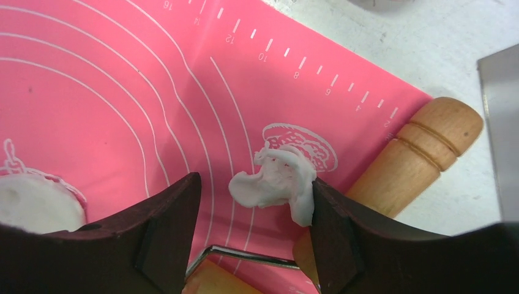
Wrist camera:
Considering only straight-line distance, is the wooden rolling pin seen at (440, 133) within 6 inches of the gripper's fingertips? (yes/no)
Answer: Yes.
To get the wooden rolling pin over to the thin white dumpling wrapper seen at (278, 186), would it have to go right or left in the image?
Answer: left
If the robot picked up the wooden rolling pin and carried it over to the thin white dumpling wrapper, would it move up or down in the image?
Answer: down
